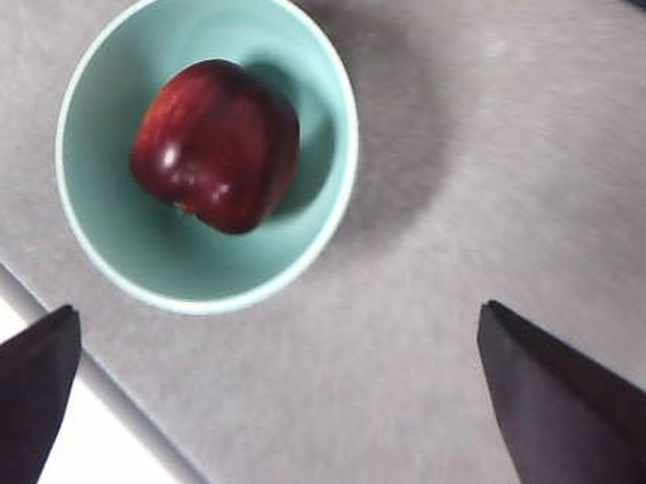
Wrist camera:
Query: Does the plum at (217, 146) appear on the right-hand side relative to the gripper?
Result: Nope
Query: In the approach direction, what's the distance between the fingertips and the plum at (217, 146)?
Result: 0.130 m
